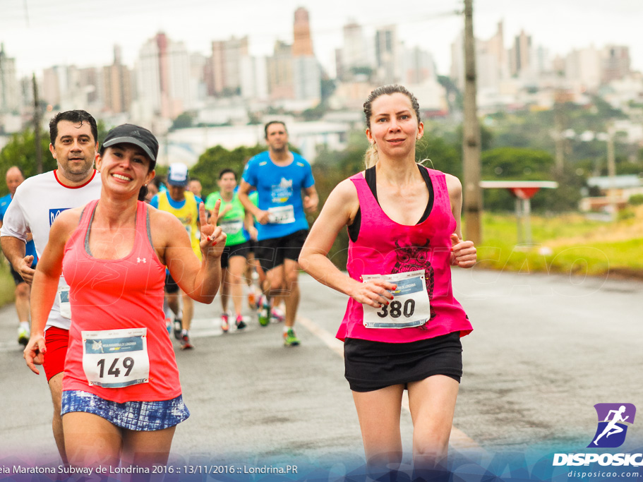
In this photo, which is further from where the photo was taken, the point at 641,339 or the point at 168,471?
the point at 641,339

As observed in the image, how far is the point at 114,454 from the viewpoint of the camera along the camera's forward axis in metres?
3.30

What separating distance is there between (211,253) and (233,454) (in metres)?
2.37

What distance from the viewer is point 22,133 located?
39.8m

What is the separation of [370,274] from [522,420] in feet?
8.76

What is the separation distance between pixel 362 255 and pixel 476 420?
8.63ft

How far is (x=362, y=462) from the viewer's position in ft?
15.0

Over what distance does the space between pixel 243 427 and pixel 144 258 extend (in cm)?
296

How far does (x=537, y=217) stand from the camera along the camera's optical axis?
74634 millimetres

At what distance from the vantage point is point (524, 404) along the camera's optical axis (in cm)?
648

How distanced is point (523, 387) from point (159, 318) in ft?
14.3

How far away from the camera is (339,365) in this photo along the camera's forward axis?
848cm

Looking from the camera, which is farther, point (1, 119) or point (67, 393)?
point (1, 119)

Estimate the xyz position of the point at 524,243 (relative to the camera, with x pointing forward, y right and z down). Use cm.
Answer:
(2857, 641, 9)

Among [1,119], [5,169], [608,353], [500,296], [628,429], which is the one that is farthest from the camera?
[1,119]

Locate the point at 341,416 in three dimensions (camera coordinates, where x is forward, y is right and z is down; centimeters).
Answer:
(634, 14, 122)

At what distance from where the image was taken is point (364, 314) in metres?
3.72

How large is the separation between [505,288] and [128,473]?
1401cm

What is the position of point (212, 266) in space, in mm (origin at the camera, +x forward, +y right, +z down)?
(3382, -404, 95)

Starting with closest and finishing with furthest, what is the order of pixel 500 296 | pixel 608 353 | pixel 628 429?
1. pixel 628 429
2. pixel 608 353
3. pixel 500 296

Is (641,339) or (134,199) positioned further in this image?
(641,339)

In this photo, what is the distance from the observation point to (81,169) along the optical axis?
4504mm

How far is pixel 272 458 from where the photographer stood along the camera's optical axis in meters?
5.17
